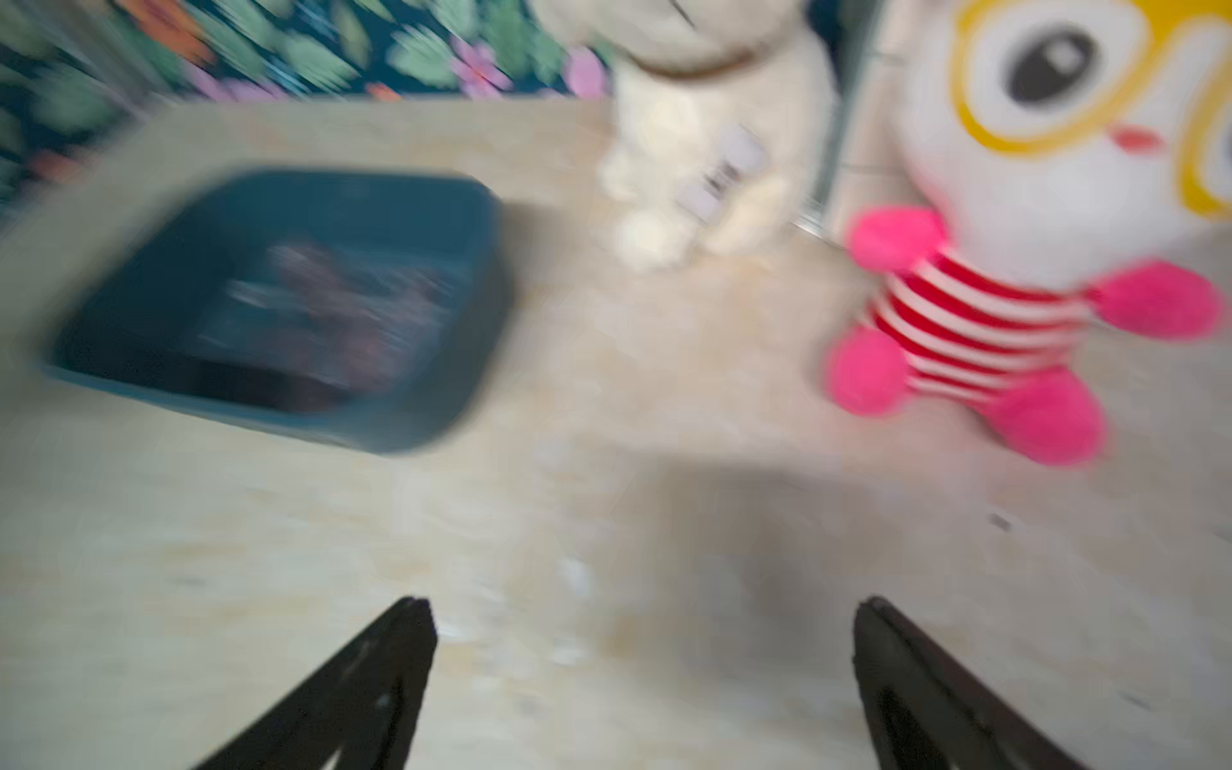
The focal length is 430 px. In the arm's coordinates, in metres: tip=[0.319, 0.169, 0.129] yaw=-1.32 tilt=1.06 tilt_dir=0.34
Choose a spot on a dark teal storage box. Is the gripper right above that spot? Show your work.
Dark teal storage box: at (147, 300)
Spot straight below the gripper: (678, 653)
Offset right in the picture ~ -0.365 m
Offset up in the picture ~ 0.200 m
Picture right, in the arm's axes = (cos(yaw), sin(yaw)) = (cos(-1.32), sin(-1.32)) = (0.248, -0.969)
Picture up, in the arm's axes = (-sin(yaw), cos(yaw)) = (0.969, 0.248)
Move = offset right * picture right + offset up * picture up = -0.365 * (0.248, -0.969) + 0.200 * (0.969, 0.248) = (0.103, 0.403) m
Target = tip + move = (0.319, 0.169) + (0.103, 0.403) = (0.422, 0.572) m
Length of the move = sqrt(0.103**2 + 0.403**2) = 0.416 m
Lined up (within 0.02 m)? 0.416 >= 0.02, so no
